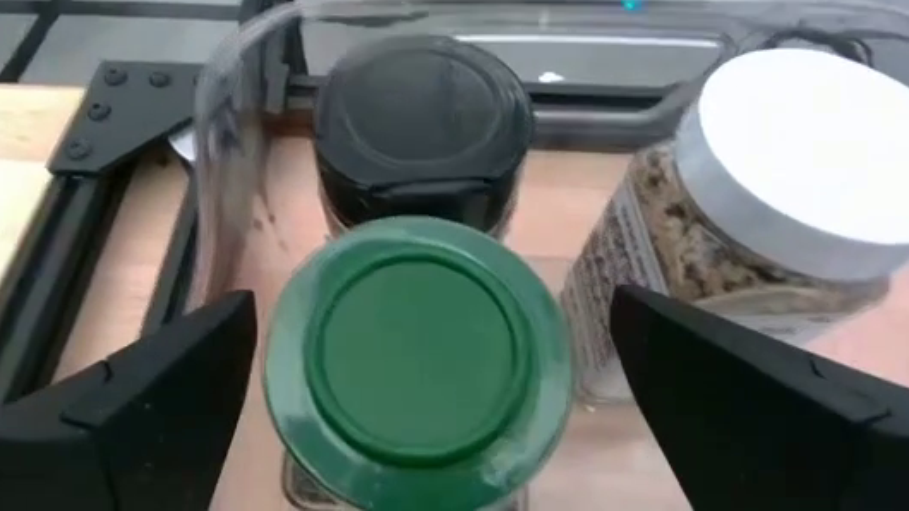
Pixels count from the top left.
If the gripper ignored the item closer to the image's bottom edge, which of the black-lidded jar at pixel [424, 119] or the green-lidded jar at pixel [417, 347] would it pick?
the black-lidded jar
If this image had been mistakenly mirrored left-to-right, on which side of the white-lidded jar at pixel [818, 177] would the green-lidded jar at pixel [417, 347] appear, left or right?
right
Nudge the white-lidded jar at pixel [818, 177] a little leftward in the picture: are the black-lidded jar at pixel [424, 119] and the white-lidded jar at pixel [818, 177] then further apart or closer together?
closer together
